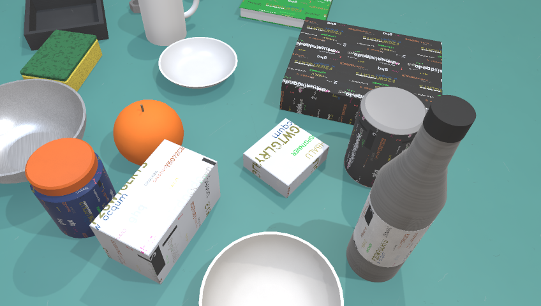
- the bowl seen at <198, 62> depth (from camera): 65.0 cm
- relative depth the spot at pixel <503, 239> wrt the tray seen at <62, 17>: -23.2 cm
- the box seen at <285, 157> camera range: 50.8 cm
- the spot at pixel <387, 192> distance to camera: 33.9 cm
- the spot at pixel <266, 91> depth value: 62.1 cm
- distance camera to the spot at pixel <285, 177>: 48.9 cm
